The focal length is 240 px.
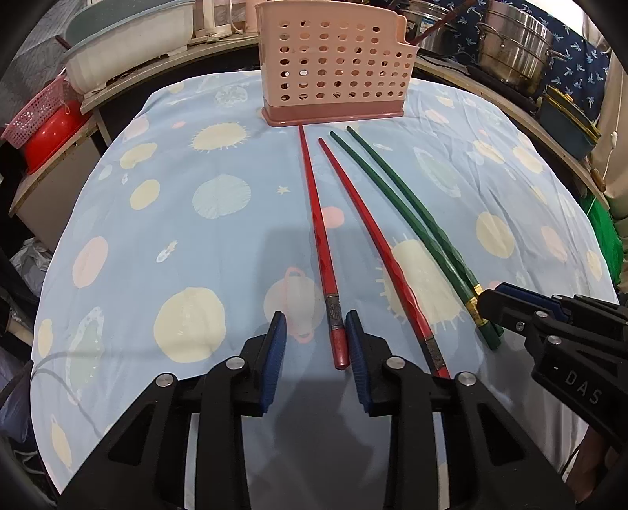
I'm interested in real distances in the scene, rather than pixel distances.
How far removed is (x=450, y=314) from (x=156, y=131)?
37.6 cm

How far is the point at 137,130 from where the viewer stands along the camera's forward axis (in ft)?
0.819

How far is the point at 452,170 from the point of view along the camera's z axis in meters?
0.210

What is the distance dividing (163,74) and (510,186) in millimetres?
747

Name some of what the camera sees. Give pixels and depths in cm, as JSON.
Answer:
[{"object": "red chopstick", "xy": [320, 243], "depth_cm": 15.2}]

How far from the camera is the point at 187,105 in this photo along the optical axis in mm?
275

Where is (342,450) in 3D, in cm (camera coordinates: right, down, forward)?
(1.3, 9.4, 8.7)

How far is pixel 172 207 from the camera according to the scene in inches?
6.61

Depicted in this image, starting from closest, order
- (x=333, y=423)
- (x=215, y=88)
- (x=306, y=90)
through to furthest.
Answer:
(x=333, y=423) < (x=306, y=90) < (x=215, y=88)

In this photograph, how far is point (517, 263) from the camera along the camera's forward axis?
0.151m

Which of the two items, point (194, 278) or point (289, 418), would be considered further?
point (194, 278)

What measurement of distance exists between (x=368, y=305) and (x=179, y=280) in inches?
4.58

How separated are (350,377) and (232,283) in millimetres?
85

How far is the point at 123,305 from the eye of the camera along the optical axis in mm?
120

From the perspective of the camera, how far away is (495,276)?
5.72 inches

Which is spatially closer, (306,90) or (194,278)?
(194,278)

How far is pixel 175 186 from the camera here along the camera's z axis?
0.597 ft

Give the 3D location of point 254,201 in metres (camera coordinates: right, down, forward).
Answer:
(-0.045, -0.039, 0.173)
